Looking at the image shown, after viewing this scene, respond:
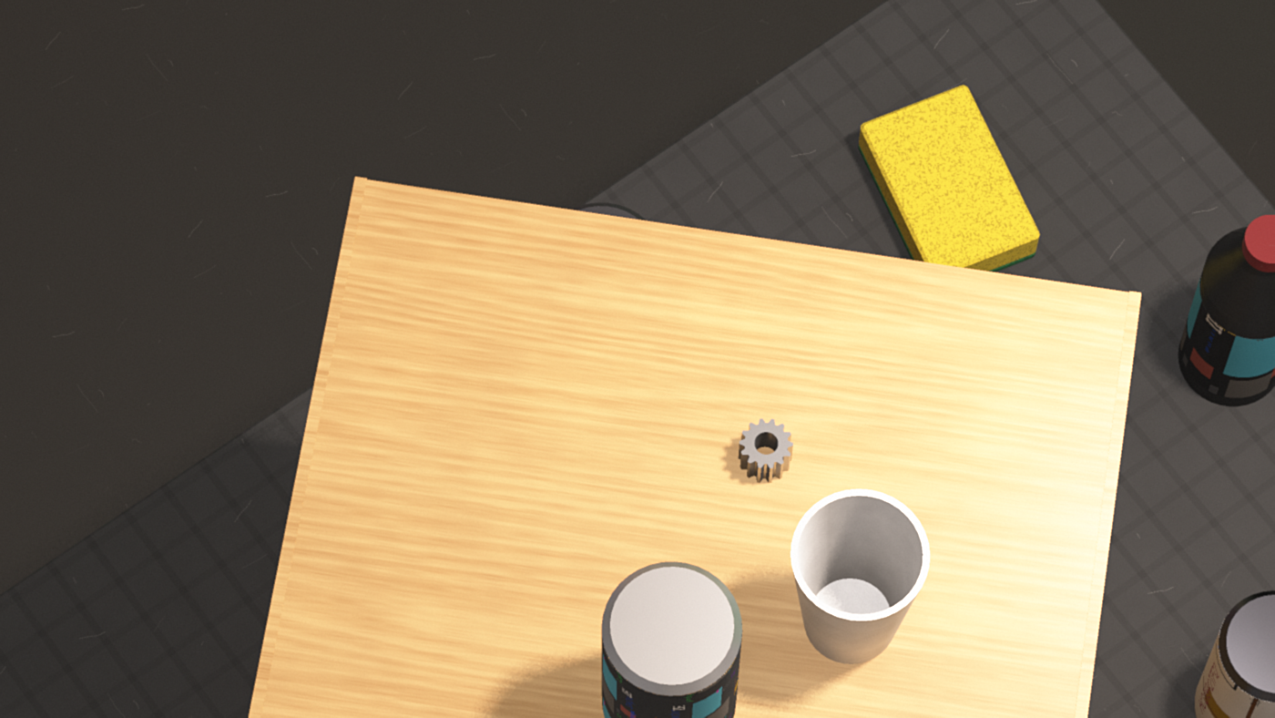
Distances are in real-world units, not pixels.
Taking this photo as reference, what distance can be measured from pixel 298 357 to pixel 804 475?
1.302m

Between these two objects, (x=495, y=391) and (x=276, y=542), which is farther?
(x=276, y=542)

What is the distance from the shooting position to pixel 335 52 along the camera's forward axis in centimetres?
365.3

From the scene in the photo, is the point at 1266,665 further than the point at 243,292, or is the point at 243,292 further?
the point at 243,292

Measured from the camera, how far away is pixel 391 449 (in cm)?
230.8

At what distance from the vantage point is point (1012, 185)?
2779mm

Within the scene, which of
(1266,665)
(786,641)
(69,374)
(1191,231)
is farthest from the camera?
(69,374)

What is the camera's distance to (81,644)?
106.42 inches

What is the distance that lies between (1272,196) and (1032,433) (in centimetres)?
134.3

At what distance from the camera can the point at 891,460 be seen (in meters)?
2.307

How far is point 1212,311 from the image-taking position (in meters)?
2.656

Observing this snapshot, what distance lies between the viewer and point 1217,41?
366.0 centimetres

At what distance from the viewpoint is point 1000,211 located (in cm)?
277.2

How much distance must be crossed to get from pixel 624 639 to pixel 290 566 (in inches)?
8.65

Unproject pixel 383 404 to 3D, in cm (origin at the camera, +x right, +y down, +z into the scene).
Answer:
(-12.8, 2.3, 231.6)

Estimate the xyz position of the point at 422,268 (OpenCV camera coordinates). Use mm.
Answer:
(-110, -46, 2344)

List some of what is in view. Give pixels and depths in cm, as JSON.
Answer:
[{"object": "gear", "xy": [770, 440], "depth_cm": 229.9}, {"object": "sponge", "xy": [948, 185], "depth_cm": 277.8}]

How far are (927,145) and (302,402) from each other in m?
0.409
